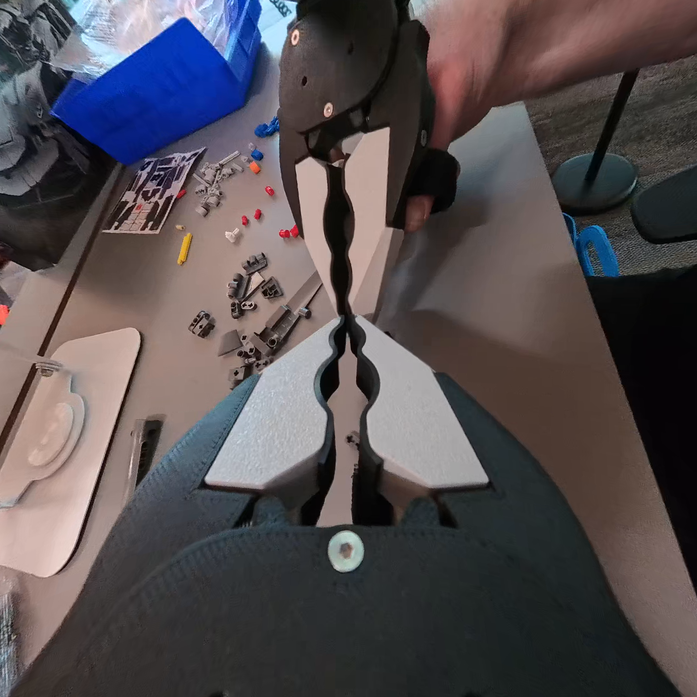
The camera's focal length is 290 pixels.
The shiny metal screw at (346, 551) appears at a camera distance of 2 inches.
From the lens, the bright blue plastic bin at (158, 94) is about 16 inches away.
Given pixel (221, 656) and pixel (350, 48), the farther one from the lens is pixel (350, 48).
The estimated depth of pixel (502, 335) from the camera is 7 inches.
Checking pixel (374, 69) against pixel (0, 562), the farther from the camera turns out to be pixel (0, 562).
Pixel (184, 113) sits 17 inches from the camera.
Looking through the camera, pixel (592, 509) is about 5 inches away.
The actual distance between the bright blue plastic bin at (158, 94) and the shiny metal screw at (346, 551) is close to 23 inches.
